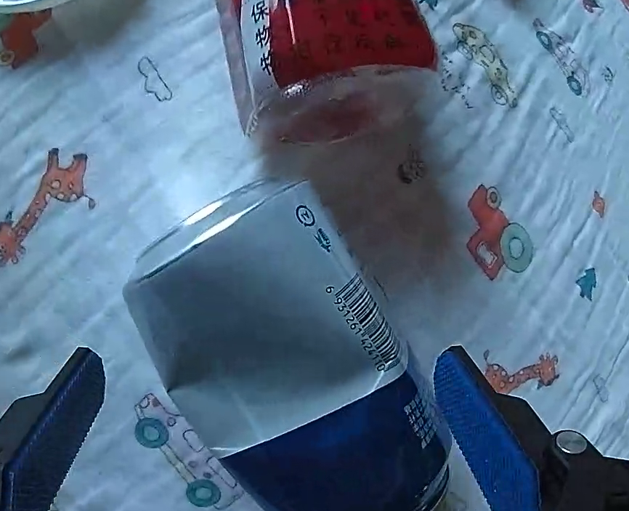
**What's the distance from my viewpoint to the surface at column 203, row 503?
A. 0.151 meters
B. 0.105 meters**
A. 0.151 meters

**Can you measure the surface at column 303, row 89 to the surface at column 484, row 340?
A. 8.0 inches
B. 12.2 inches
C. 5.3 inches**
C. 5.3 inches

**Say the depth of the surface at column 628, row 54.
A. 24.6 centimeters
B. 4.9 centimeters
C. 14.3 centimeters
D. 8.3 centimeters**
A. 24.6 centimeters

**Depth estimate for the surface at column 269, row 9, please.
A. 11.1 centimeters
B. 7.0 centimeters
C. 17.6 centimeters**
A. 11.1 centimeters

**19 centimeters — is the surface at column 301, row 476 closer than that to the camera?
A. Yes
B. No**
A. Yes

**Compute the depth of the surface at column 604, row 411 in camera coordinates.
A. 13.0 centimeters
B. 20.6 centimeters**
B. 20.6 centimeters

